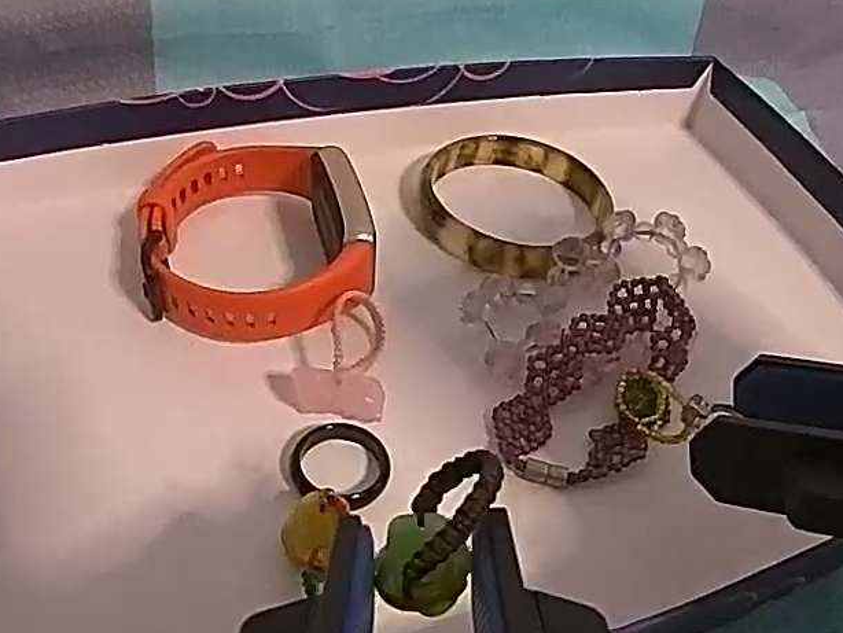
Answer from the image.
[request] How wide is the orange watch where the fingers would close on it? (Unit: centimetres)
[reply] About 6.0cm
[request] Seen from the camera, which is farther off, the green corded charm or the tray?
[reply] The tray
